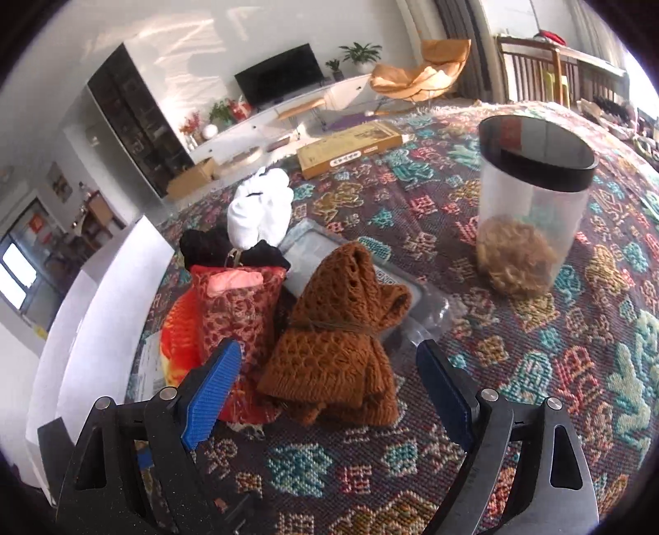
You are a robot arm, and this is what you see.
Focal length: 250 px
Q: Is a brown knit visible?
A: yes
Q: What's the depth of the red pouch in this frame (cm)? A rough figure will do. Digits only. Not visible? Then just say "none".
A: 18
Q: farther from camera: pixel [171, 177] than the flat yellow box? Not visible? Then just say "none".
A: yes
